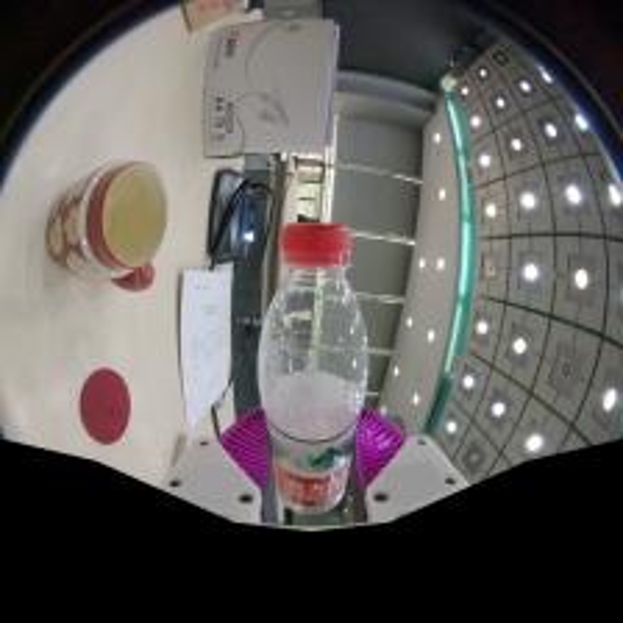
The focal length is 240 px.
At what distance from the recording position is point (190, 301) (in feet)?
1.238

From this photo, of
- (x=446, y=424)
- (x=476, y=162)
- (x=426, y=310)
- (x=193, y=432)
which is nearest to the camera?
(x=193, y=432)

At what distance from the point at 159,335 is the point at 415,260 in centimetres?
517.8

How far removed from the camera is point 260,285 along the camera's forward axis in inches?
71.89

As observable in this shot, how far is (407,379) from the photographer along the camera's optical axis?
180.97 inches

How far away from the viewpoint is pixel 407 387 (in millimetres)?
4555

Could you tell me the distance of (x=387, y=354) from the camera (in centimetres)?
585.9

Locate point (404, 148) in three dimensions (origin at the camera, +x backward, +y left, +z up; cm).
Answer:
(-404.7, -195.1, 343.8)

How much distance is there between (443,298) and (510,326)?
64.48 inches

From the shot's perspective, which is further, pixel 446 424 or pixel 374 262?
pixel 374 262

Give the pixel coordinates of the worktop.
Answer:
[126,112]

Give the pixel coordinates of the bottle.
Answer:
(312, 362)

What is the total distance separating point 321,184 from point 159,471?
197.40 inches

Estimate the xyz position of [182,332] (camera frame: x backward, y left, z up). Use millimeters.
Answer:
(-358, 215, -36)

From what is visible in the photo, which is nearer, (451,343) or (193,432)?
(193,432)

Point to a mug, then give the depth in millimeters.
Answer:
(118, 218), 105 millimeters

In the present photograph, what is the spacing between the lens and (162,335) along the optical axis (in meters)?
0.309

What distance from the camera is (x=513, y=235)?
1.813 metres

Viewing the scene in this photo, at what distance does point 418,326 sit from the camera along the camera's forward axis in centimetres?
439.0

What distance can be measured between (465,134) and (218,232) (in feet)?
13.168
